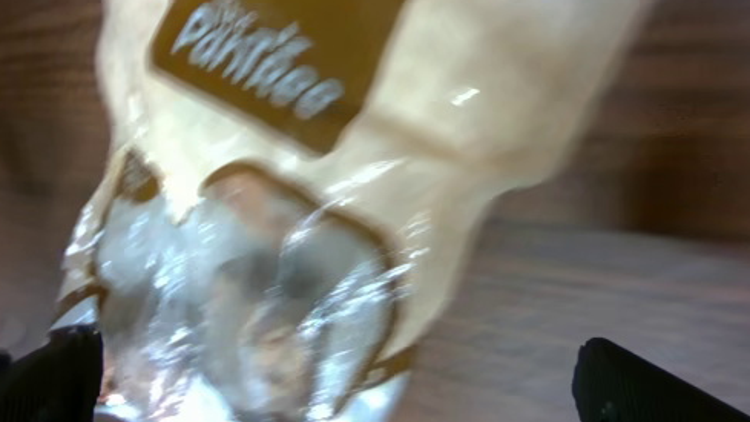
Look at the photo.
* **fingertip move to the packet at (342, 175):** Right: 0.0 cm; up: 1.4 cm; forward: 5.6 cm.
